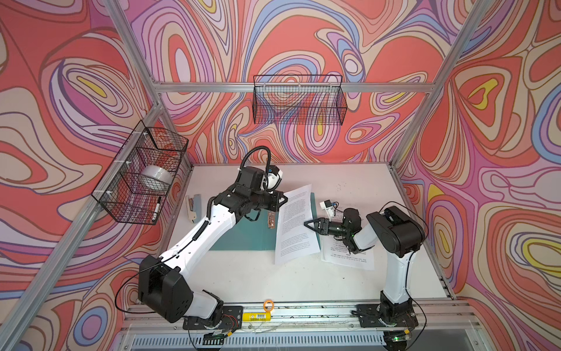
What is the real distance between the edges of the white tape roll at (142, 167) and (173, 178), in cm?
11.8
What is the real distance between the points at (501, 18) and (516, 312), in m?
0.880
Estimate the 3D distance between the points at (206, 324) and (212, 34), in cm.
100.7
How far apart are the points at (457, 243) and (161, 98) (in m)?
1.364
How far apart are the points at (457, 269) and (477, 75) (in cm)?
71.6
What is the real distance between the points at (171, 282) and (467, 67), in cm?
114.8
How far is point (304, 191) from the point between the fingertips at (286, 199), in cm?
13.5
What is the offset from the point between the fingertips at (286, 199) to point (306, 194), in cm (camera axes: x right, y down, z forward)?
8.4, -1.2, 11.4
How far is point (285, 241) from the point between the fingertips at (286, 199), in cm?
18.6
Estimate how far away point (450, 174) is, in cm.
85.3
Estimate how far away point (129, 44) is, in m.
0.773
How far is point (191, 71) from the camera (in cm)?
88.8
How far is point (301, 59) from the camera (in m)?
0.875
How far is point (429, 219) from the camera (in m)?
0.982
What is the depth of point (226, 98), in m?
0.980
